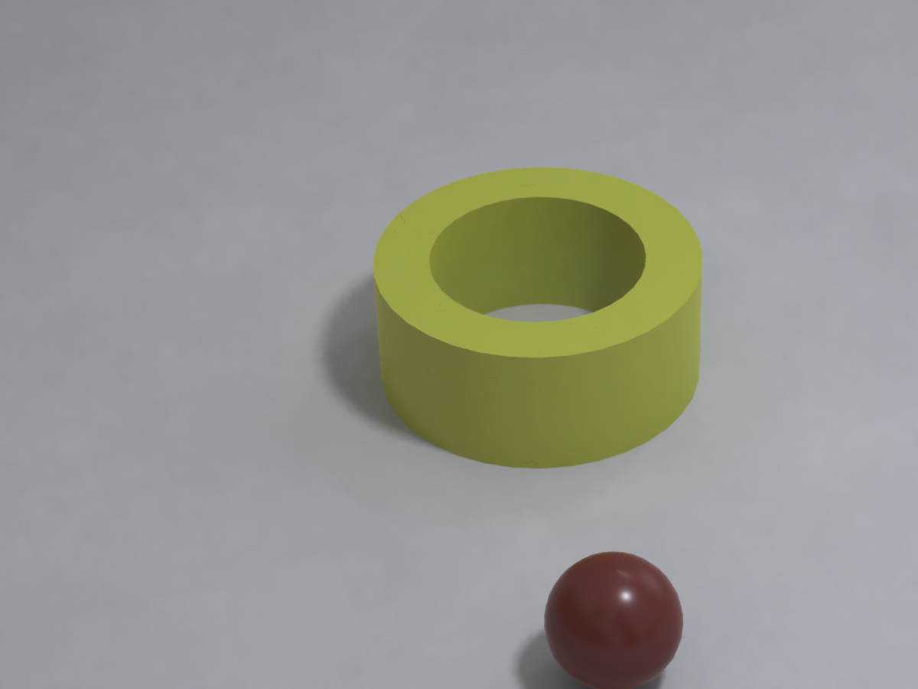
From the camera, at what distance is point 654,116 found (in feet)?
3.512

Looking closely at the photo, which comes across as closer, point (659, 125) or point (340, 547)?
point (340, 547)

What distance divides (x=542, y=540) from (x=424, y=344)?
7.8 cm

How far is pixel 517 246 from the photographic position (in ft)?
3.126

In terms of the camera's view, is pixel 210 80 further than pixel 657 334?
Yes

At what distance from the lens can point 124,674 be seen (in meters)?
0.820

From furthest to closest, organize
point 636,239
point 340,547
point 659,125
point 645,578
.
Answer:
point 659,125 → point 636,239 → point 340,547 → point 645,578

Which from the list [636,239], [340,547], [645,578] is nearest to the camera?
[645,578]

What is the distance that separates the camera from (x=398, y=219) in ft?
3.058

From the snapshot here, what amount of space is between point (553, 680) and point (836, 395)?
0.570 ft

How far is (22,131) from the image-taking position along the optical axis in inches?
42.48

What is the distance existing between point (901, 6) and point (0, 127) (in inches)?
15.44

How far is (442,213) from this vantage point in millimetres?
934

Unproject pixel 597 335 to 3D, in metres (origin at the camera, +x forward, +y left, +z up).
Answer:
(0.873, -0.047, 0.003)

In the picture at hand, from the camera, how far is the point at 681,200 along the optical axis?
1021 mm

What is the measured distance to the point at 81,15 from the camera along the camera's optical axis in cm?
115.4

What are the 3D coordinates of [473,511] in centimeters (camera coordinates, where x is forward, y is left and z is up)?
(87.7, -0.5, -5.6)

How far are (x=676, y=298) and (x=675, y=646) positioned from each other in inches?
5.68

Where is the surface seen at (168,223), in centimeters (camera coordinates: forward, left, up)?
(102.1, 11.4, 4.8)

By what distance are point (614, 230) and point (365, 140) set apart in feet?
0.545

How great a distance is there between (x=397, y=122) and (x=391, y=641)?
309mm

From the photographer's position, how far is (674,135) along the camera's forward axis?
3.474 feet

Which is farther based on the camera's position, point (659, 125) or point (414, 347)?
point (659, 125)
